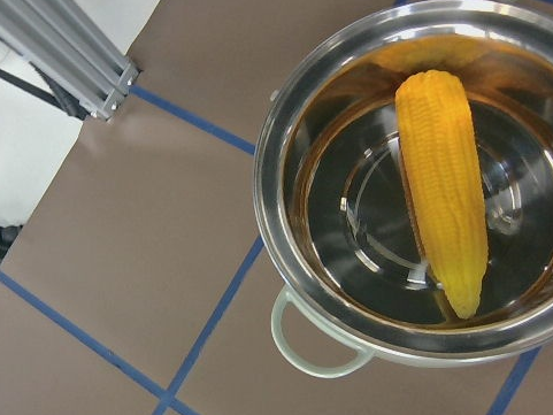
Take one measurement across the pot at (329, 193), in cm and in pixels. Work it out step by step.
Actual size ~ 23.8 cm
Opposite edges: (423, 2), (423, 366)
Size in the image = 366 - 2 = 364 px
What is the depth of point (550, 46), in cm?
33.4
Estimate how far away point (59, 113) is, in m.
0.669
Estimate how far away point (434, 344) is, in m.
0.316
